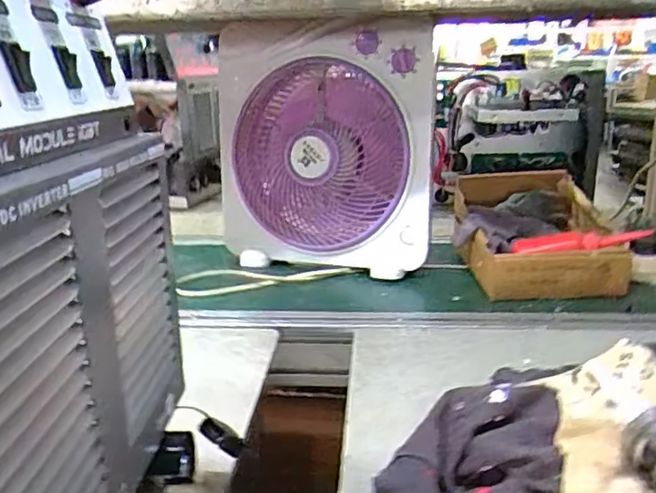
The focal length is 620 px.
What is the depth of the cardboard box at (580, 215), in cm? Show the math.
Endpoints: (454, 247), (629, 249)
Physical size ≈ 23.8 cm
Size in pixels = sqrt((629 - 454)^2 + (249 - 247)^2) = 175 px
Depth = focal length * physical size / size in pixels = 620 * 23.8 / 175 = 84.3 cm
